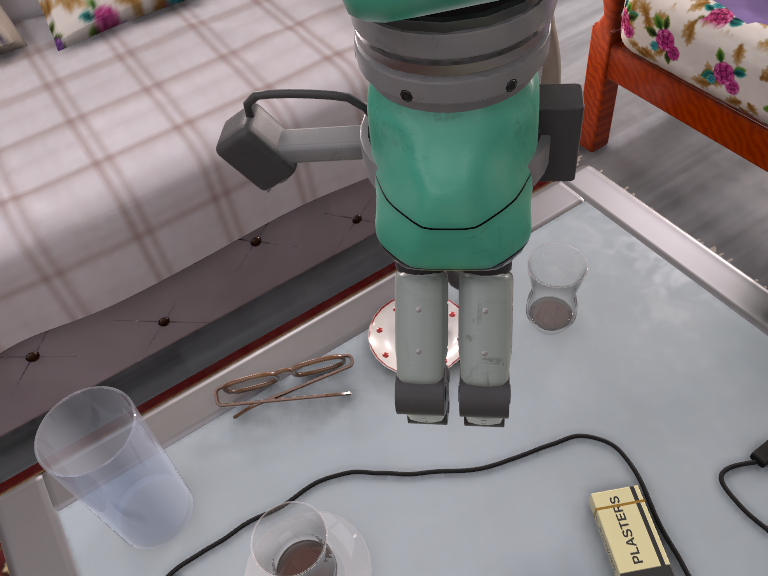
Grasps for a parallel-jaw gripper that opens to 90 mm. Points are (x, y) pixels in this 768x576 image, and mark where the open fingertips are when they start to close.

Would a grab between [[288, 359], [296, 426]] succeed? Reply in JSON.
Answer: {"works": true}

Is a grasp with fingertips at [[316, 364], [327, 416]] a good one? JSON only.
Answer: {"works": true}

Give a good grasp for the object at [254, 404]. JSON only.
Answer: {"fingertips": [[288, 359], [294, 426]]}

